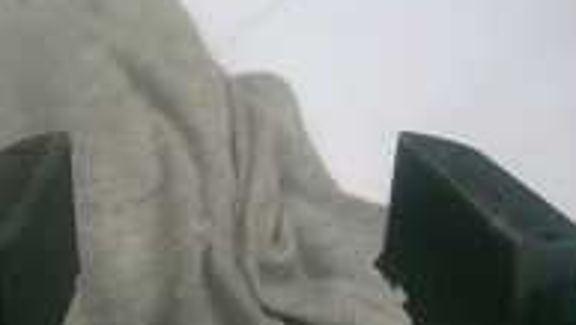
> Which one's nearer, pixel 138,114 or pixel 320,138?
Pixel 138,114
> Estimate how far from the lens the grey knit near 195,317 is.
13.6 cm
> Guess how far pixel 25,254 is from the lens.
8.0 cm
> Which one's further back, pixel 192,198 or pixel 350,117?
Pixel 350,117
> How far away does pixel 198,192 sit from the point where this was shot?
15.0 cm
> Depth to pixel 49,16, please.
16.8 cm
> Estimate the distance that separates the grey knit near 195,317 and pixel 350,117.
18.6 cm
